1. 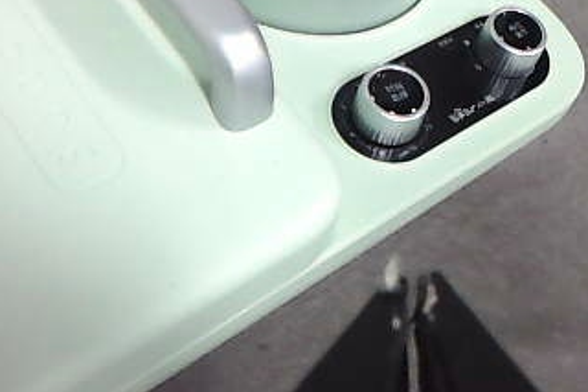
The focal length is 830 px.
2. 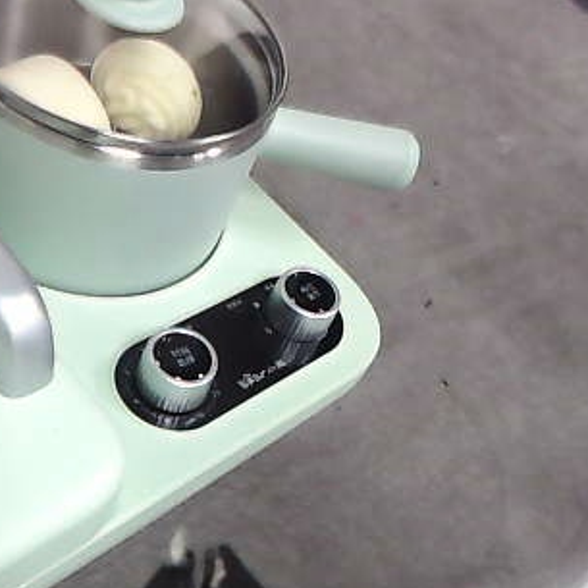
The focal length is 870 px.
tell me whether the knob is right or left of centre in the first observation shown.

right

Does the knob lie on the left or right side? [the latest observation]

left

